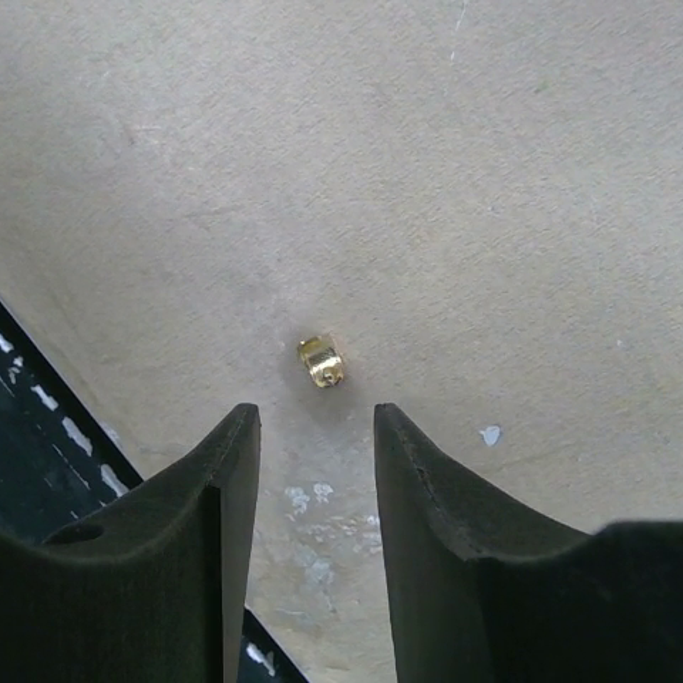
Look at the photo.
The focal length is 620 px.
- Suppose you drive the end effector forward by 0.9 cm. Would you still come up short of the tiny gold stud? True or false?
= true
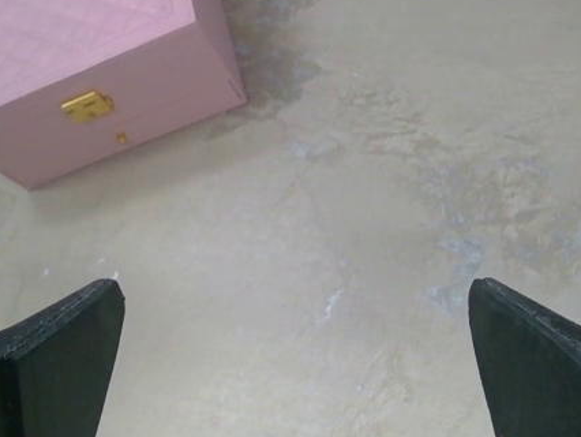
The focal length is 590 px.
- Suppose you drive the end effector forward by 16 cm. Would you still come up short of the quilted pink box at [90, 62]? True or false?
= true
